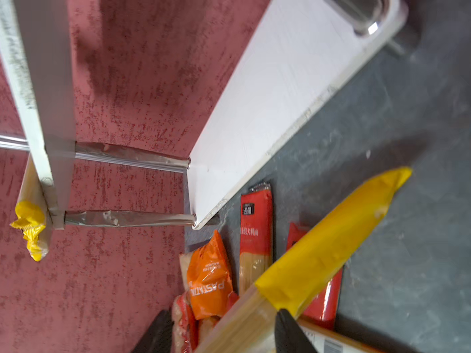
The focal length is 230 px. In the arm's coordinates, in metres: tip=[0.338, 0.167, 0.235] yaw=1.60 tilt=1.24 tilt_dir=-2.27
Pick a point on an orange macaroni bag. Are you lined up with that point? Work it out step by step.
Orange macaroni bag: at (208, 269)
Spot straight below the gripper: (462, 283)
Offset right in the image: about -0.396 m
Offset up in the image: about -0.018 m (as if seen from straight overhead; perspective puts the point's pixel above the landing spot)
Image right, in the arm's axes = (cos(yaw), sin(yaw)) = (cos(1.60), sin(1.60)) = (-0.029, 1.000)
Image up, in the arm's axes = (-sin(yaw), cos(yaw)) = (-1.000, -0.029)
Move = offset right * image right + offset up * image up = -0.396 * (-0.029, 1.000) + (-0.018) * (-1.000, -0.029) = (0.029, -0.395) m
Target = tip + move = (0.338, 0.167) + (0.029, -0.395) = (0.367, -0.228) m
Distance to move = sqrt(0.029^2 + (-0.395)^2) = 0.396 m
Lined up (within 0.02 m)? 0.396 >= 0.02, so no
